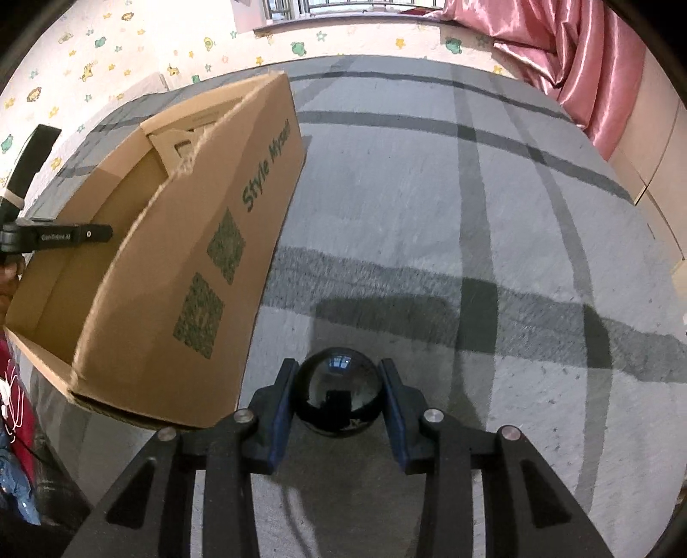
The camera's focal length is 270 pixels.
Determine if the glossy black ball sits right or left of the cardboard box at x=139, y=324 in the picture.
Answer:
right
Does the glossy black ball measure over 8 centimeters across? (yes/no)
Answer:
no
